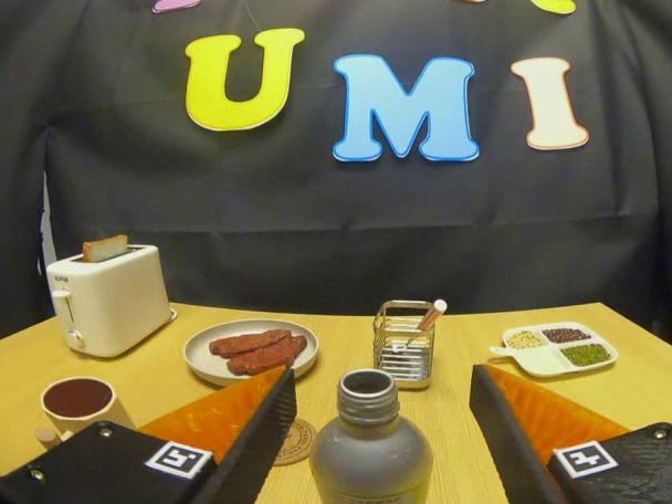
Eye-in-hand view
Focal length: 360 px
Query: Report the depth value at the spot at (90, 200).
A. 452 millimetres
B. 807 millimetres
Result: B
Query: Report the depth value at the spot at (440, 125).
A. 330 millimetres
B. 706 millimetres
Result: B
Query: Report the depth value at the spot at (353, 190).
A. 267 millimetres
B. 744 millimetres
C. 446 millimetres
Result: B
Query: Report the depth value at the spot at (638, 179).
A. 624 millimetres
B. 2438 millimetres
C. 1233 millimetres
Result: A
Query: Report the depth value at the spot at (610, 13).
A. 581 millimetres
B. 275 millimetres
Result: A
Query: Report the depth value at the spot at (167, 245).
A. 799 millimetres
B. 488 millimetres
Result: A
